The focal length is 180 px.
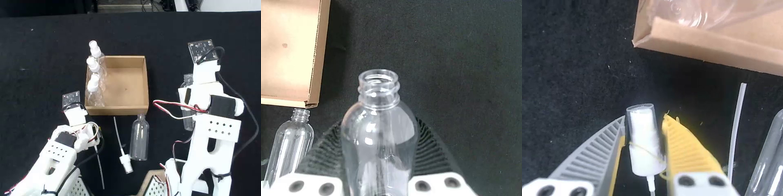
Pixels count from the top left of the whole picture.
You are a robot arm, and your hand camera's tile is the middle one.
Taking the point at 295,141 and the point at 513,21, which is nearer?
the point at 295,141

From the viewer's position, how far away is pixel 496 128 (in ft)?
0.904

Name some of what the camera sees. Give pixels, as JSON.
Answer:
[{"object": "clear open-necked bottle", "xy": [378, 94]}]

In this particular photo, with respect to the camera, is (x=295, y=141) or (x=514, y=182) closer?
(x=295, y=141)

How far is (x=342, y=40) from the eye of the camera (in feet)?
0.828

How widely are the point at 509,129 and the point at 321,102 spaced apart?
0.275 metres

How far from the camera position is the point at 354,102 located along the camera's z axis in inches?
9.93

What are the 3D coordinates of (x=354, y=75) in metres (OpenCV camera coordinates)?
(-0.047, -0.029, 0.253)

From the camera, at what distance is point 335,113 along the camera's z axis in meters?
0.250

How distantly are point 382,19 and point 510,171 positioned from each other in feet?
0.958

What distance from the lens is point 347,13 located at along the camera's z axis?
0.253m

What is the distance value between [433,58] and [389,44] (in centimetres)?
6.6

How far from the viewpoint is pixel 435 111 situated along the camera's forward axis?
266 mm

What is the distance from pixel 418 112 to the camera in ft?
0.866

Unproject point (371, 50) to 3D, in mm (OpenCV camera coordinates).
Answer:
(-24, -64, 256)

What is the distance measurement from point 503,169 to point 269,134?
332 millimetres

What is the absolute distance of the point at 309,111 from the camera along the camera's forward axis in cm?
22.9
